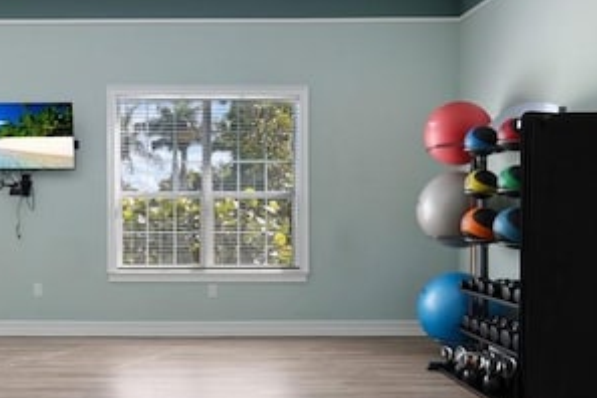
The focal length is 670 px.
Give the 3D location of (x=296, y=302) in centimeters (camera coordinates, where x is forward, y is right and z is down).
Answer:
(643, -4, 98)

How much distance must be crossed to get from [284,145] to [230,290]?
1478 mm

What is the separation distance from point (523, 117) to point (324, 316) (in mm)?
2997

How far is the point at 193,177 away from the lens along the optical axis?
6.37 metres

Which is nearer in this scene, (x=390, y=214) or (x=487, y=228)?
(x=487, y=228)

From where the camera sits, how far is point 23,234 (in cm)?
596

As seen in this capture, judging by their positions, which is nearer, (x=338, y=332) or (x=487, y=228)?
(x=487, y=228)

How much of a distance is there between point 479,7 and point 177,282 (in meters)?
3.65

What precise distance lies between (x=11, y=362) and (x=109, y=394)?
126cm

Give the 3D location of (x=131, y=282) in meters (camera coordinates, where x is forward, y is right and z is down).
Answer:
(6.15, -1.58, 0.79)

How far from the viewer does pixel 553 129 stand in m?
4.13

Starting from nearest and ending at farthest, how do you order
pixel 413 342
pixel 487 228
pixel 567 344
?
1. pixel 567 344
2. pixel 487 228
3. pixel 413 342

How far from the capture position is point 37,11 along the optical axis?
6.00 meters

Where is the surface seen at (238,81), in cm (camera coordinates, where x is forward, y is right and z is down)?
(633, -59, -111)

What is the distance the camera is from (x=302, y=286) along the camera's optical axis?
6432mm

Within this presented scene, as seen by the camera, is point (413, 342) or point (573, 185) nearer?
point (573, 185)

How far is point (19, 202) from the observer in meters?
5.94

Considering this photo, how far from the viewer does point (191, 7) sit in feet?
20.5

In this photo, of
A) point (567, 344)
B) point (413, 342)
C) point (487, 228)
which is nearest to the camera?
point (567, 344)

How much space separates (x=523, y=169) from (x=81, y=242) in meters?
3.86

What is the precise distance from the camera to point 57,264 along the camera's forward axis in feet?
19.7

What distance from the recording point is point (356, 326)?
6.49 meters

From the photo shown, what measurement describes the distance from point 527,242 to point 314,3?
11.0ft
